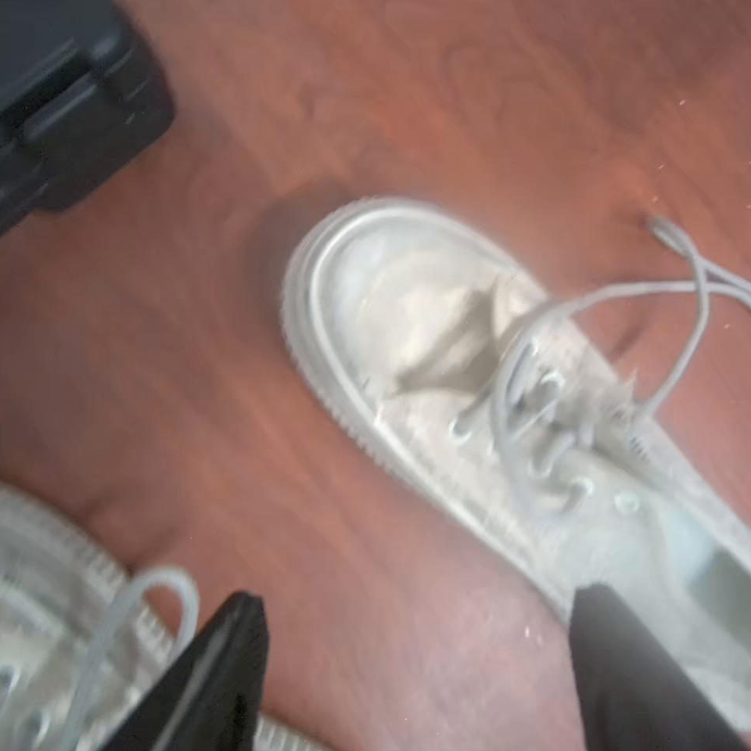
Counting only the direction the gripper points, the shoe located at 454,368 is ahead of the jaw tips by 10.6 centimetres.
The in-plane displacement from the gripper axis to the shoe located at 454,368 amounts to 1.1 centimetres right and 2.2 centimetres down.
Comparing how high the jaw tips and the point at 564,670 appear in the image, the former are higher.
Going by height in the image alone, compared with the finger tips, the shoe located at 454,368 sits higher.
